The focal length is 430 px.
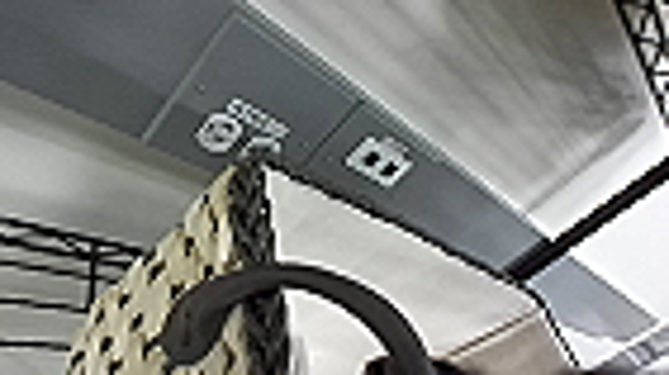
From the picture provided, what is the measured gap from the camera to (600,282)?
2.689ft

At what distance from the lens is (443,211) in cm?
50.6

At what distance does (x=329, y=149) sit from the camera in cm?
37.8

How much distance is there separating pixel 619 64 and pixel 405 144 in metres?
0.295

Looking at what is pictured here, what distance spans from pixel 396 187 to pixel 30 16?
32.9cm

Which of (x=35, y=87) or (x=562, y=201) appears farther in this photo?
(x=562, y=201)

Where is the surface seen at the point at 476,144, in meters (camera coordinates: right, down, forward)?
(0.170, -0.051, 0.513)

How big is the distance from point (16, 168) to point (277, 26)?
0.240m

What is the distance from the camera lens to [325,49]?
36.2 centimetres

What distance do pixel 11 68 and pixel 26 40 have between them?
23 millimetres

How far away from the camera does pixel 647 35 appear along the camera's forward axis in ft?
1.483

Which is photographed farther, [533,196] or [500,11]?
[533,196]

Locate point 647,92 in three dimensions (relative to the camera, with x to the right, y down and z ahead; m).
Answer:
(0.397, -0.121, 0.550)

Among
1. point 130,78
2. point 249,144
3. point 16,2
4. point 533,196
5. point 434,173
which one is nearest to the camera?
point 16,2

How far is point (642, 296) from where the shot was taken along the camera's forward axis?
3.526 feet

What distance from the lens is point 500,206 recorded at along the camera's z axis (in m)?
0.541

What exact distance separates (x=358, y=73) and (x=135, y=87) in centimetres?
19.2

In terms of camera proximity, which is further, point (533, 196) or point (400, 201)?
point (533, 196)

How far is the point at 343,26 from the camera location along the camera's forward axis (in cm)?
35.2

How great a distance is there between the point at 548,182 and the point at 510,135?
14.5 centimetres

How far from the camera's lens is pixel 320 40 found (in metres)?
0.354

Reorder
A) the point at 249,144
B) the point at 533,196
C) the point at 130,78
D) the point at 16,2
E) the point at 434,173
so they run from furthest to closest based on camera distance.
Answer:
the point at 533,196, the point at 434,173, the point at 249,144, the point at 130,78, the point at 16,2

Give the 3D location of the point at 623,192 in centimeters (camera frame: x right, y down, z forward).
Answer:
(39.2, 0.7, 58.5)
